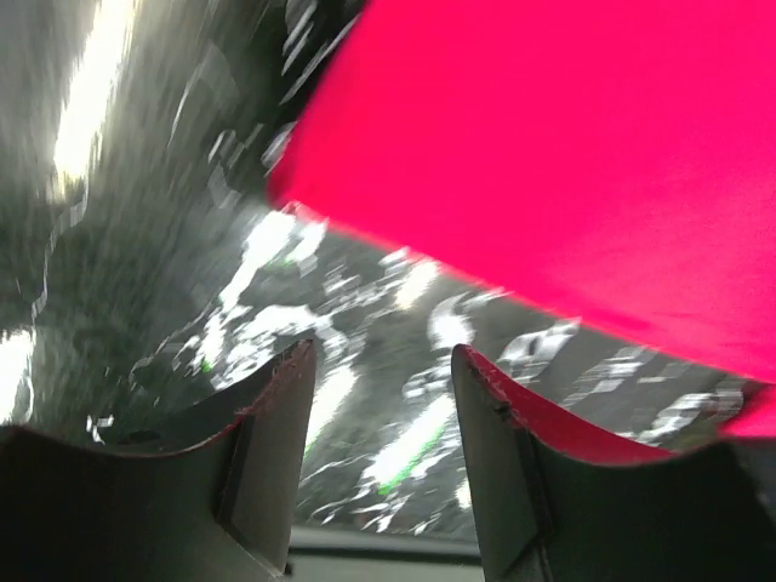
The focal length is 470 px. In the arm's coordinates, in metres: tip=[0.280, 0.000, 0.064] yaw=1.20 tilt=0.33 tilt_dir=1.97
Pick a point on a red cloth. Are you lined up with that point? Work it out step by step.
Red cloth: at (575, 152)
Where the gripper would land: (352, 262)
Offset right in the image ≈ 0.090 m
Offset up in the image ≈ 0.041 m
Image right, in the arm's axes = (cos(yaw), sin(yaw)) = (cos(1.20), sin(1.20)) = (0.362, 0.932)
Image up, in the arm's axes = (-sin(yaw), cos(yaw)) = (-0.932, 0.362)
Move = offset right × image right + offset up × image up = 0.090 × (0.362, 0.932) + 0.041 × (-0.932, 0.362) = (-0.006, 0.099) m
Goal = tip + move = (0.280, 0.000) + (-0.006, 0.099) = (0.274, 0.099) m
Length of the move = √((-0.006)² + 0.099²) = 0.099 m
Lined up (within 0.02 m)? 0.099 ≥ 0.02, so no
